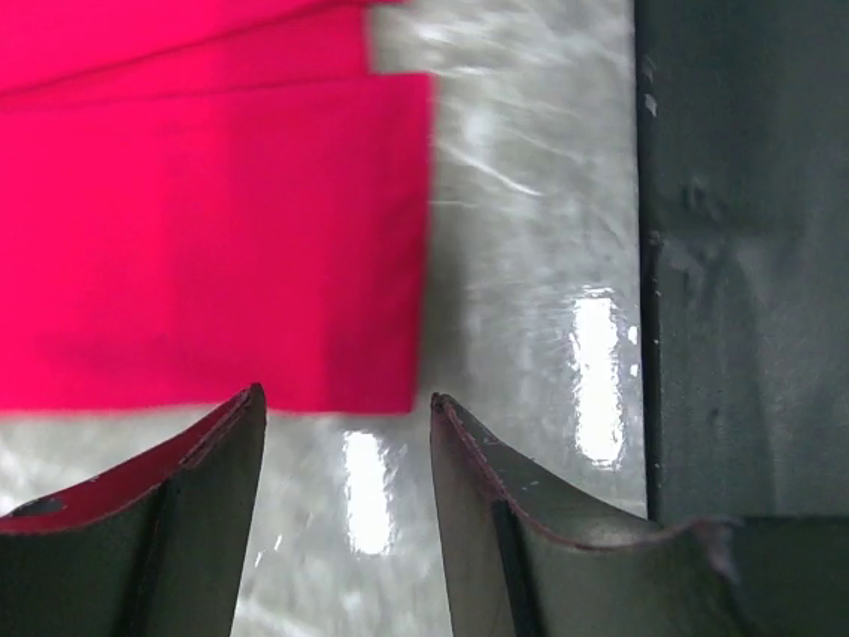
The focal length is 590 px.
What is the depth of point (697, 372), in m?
0.185
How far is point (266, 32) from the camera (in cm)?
19.6
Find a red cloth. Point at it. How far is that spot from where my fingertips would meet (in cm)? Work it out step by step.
Where the fingertips would meet: pixel (346, 406), depth ~ 14.9 cm
Red cloth: pixel (178, 249), depth ~ 21.1 cm
Ahead = object depth - fingertip depth = 21.1 - 14.9 = 6.2 cm
Right of the fingertips ~ -6.3 cm
Down from the fingertips ~ -4.9 cm
Straight-line distance = sqrt(ahead**2 + right**2 + down**2) = sqrt(6.2**2 + (-6.3)**2 + (-4.9)**2) = 10.1 cm
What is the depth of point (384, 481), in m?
0.208
